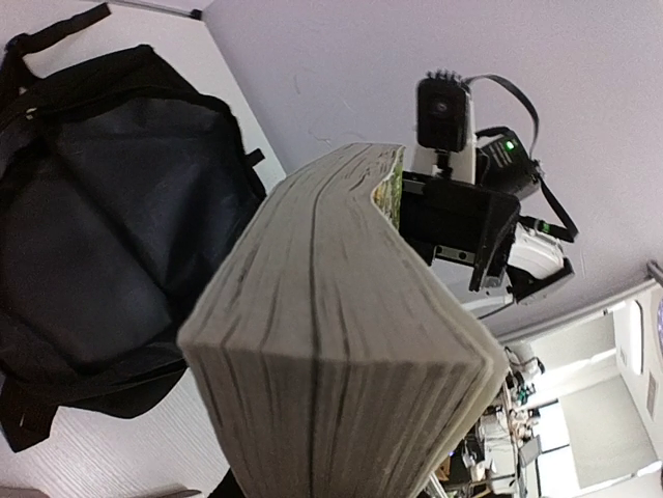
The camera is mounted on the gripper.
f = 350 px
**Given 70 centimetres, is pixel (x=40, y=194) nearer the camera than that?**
Yes

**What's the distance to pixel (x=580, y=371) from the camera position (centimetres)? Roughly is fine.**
422 centimetres

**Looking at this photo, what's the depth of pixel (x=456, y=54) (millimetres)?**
597 millimetres

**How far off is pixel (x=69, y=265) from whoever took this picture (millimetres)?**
276 millimetres

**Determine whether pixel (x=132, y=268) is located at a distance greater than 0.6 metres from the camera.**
No

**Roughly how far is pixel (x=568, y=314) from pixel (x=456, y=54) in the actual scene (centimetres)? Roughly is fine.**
65 centimetres

